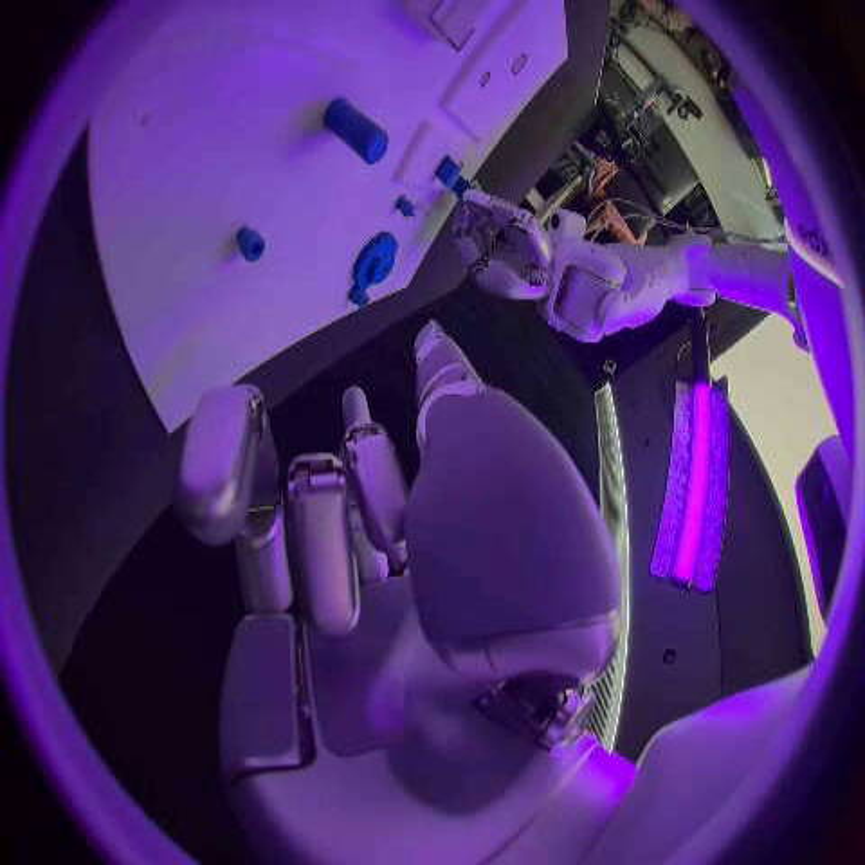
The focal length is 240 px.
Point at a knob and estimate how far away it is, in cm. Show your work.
Position in the image: (373, 265)
Endpoints: (350, 300), (392, 237)
Apparent span = √((392 − 350)² + (300 − 237)²) = 76 px
True span ≈ 7.7 cm
Distance = focal length × true span / apparent span = 240 × 7.7 / 76 = 24.3 cm
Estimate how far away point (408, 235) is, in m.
0.272
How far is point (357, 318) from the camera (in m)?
0.353
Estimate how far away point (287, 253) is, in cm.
14.0
